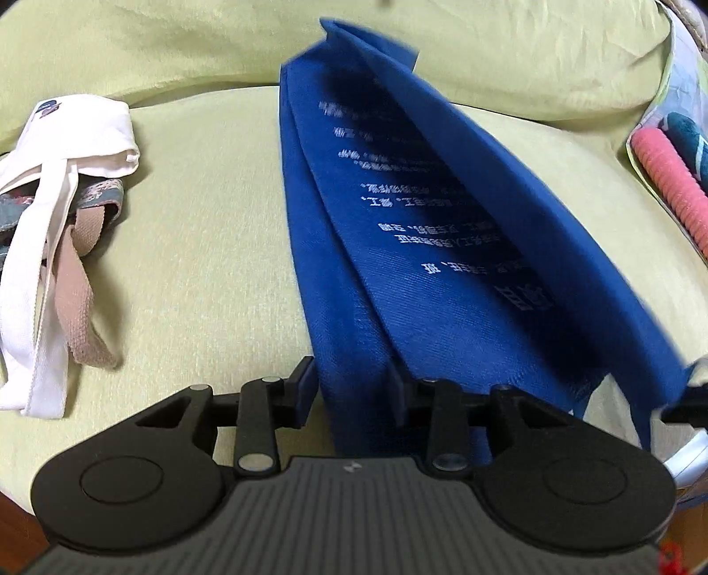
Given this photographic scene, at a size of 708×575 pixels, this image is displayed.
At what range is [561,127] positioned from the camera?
1.685 ft

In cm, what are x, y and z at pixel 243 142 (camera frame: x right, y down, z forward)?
(-11.5, -16.3, 29.4)

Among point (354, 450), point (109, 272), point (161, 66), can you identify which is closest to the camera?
point (354, 450)

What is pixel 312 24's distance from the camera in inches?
13.49

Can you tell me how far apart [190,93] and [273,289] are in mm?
438

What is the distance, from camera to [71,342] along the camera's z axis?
0.105 meters

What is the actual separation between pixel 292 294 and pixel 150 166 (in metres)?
0.215

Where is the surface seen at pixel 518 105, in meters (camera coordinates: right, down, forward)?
(0.284, -0.353, 0.468)

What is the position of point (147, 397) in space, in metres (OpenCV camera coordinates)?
(-0.100, 0.044, 0.133)

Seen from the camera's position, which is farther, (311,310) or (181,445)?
(311,310)

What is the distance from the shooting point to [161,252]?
18.8cm

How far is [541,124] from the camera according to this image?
0.492 m

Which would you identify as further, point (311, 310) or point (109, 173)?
point (109, 173)

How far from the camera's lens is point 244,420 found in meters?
0.075

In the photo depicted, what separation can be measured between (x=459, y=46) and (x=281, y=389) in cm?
53.5

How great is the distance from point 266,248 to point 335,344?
0.088 m

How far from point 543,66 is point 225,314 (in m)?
0.601

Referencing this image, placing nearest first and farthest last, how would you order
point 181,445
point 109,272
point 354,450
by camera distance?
point 181,445, point 354,450, point 109,272

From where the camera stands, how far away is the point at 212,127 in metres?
0.319

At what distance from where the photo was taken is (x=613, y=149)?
0.504 m

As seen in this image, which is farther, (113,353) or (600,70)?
(600,70)

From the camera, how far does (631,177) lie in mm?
470
